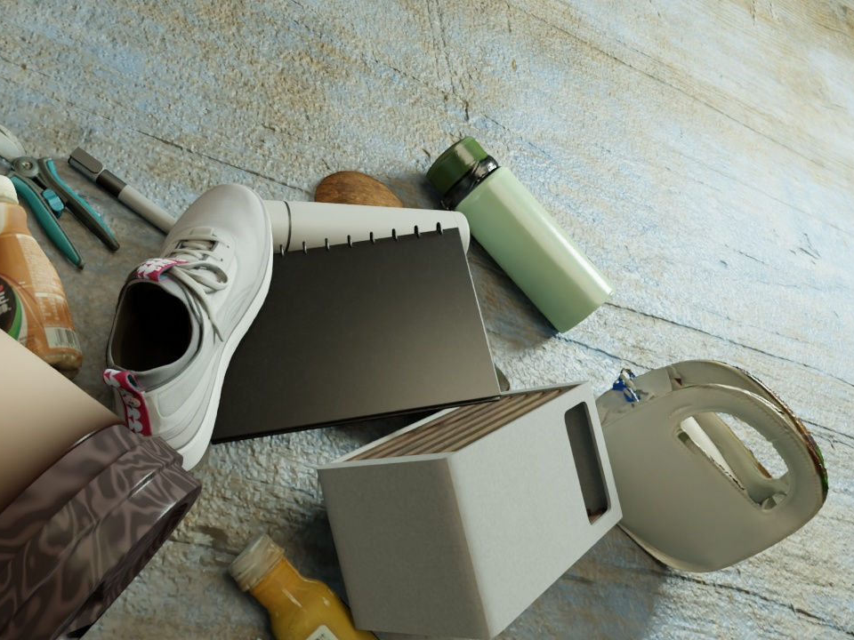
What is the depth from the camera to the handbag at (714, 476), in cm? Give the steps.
Edge pixels: (611, 469), (826, 469)
True size parallel to the image plane ≈ 19.9 cm
Size in pixels = 826 - 611 = 215 px
Focal length ≈ 820 px
Distance = focal length · true size / size in pixels = 820 · 19.9 / 215 = 75.9 cm
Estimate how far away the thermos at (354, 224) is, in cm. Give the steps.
Edge pixels: (271, 226), (469, 226)
True size parallel to the image plane ≈ 18.6 cm
Size in pixels = 469 - 271 = 198 px
Distance = focal length · true size / size in pixels = 820 · 18.6 / 198 = 77.0 cm
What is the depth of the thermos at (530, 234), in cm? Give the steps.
Edge pixels: (444, 152), (591, 314)
True size parallel to the image plane ≈ 23.6 cm
Size in pixels = √((591 - 444)² + (314 - 152)²) = 219 px
Distance = focal length · true size / size in pixels = 820 · 23.6 / 219 = 88.4 cm
